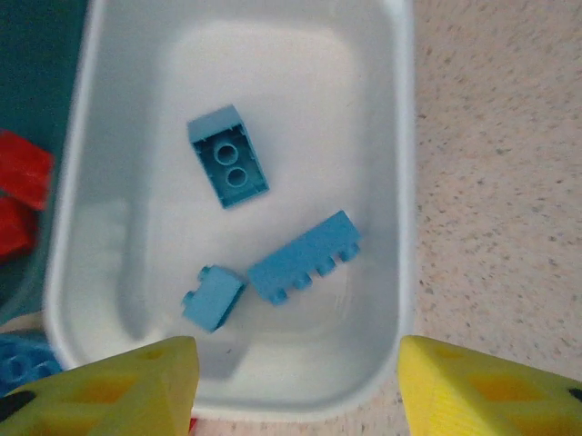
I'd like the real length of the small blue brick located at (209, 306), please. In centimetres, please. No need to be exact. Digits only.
3
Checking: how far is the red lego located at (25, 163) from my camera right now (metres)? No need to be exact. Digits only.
0.21
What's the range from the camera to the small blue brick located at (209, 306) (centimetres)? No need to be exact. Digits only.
19
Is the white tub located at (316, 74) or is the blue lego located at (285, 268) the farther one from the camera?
white tub
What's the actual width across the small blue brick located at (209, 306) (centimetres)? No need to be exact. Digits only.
2
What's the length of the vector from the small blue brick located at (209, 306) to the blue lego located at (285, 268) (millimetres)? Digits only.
45
